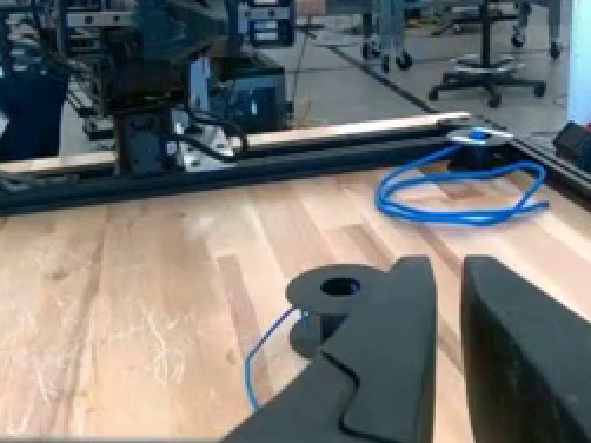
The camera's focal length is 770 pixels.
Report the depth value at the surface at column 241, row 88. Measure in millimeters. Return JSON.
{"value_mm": 2815}
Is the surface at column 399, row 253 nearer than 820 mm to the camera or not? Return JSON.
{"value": true}
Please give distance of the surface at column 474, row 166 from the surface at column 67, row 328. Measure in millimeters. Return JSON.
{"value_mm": 412}
